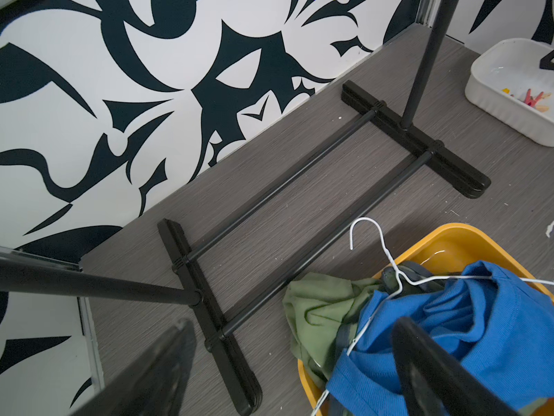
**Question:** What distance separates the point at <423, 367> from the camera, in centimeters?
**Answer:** Approximately 6.9 cm.

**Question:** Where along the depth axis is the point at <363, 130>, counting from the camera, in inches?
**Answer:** Approximately 21.7 in.

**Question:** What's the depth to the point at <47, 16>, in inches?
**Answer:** Approximately 12.2 in.

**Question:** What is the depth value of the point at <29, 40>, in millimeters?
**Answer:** Approximately 317 mm.

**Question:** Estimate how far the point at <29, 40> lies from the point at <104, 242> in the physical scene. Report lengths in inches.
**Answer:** Approximately 16.0 in.

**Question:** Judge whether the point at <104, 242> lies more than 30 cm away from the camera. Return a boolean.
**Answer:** True

